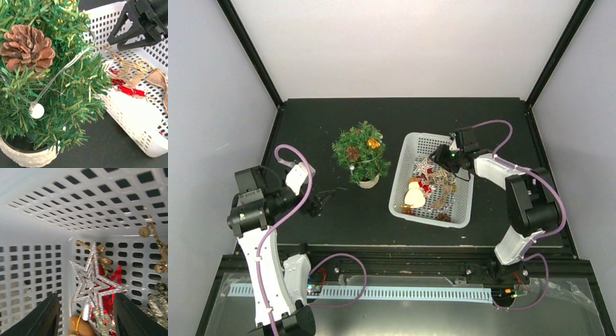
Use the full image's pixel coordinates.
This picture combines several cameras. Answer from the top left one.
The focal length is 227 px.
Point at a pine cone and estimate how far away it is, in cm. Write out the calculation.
Pixel: (27, 46)
Endpoints: (0, 47), (52, 48)
Size in pixels = √((52 − 0)² + (48 − 47)²) = 52 px
Real size ≈ 4.3 cm
Distance from the camera = focal length × real size / size in pixels = 227 × 4.3 / 52 = 18.8 cm
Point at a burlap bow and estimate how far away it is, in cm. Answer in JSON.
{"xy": [165, 84], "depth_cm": 48.2}
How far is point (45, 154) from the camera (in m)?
0.341
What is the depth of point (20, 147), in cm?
34.1
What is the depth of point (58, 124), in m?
0.227
